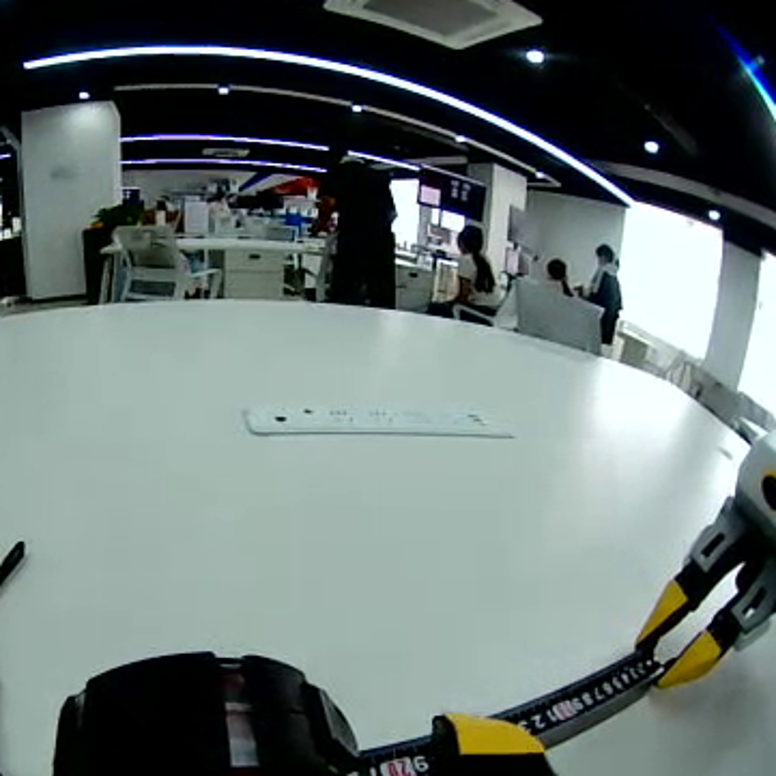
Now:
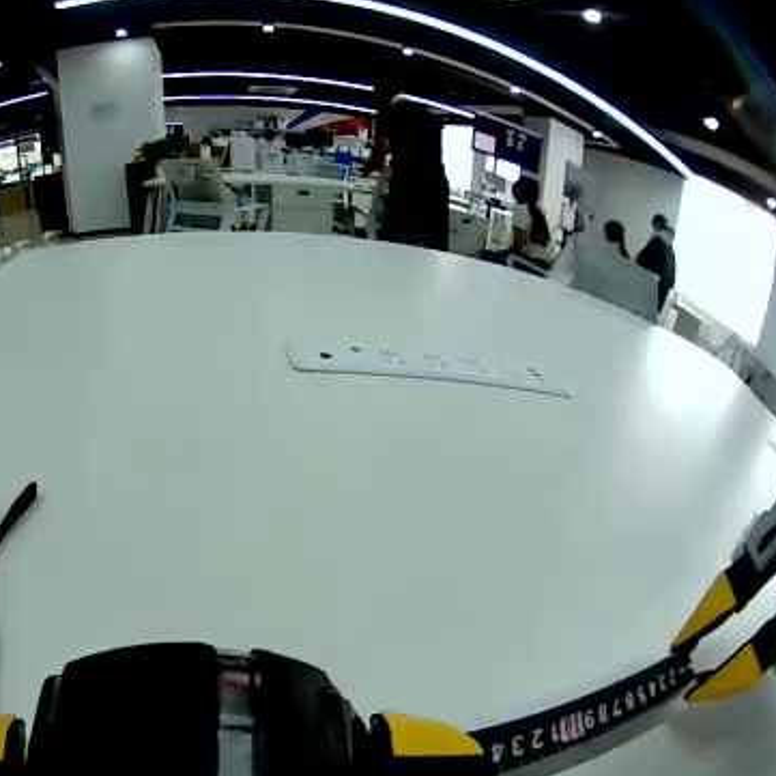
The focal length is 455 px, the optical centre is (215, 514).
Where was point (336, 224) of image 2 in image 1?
[286, 286]
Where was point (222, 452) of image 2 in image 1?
[193, 510]
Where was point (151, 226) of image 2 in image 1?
[107, 294]
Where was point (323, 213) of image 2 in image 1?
[273, 276]
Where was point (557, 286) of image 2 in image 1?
[502, 333]
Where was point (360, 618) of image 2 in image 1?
[329, 646]
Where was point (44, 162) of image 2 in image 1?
[3, 226]
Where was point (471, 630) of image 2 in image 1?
[431, 650]
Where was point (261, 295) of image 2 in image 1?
[219, 363]
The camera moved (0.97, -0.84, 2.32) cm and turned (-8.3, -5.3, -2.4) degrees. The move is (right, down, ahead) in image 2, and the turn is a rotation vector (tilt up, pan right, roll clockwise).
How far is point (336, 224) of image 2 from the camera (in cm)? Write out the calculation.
Same point in image 1: (286, 286)
Lens distortion: too large to triangulate
Depth by eye ≈ 260.6 cm
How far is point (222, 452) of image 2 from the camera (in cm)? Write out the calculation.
Same point in image 1: (193, 510)
Lens distortion: small
Corrected for the turn = (193, 510) rotated by (8.3, 5.3, 2.4) degrees = (237, 443)
Shift in x = 237 - 222 = 15 px
Pixels from centre = 237 - 215 = 22 px
Depth = (focal length · move right - pixels from centre · move ahead) / shift = (455 · 0.97 - 22 · 2.32) / 15 = (441.35 - 51.04) / 15 = 390.31 / 15 = 26.0 cm
